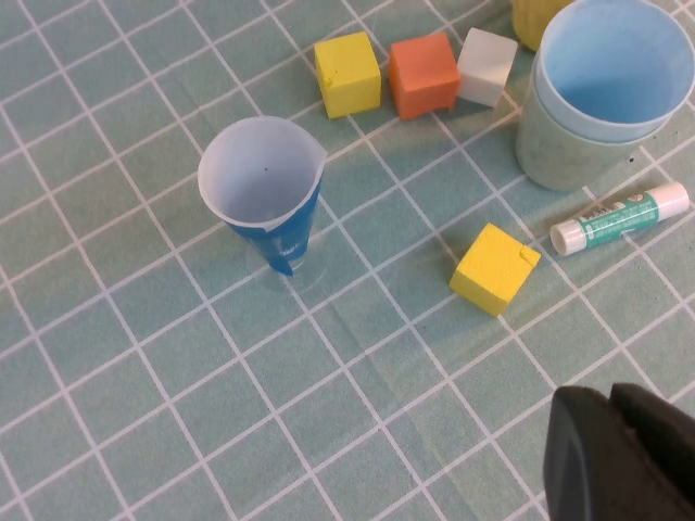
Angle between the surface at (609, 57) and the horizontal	85 deg
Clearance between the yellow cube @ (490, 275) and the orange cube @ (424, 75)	0.092 m
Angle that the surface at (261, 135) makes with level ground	80 deg
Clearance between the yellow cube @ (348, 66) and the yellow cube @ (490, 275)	0.113 m
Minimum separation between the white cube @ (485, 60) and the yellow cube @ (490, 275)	0.096 m
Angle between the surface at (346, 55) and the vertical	89 deg
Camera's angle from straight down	18 deg
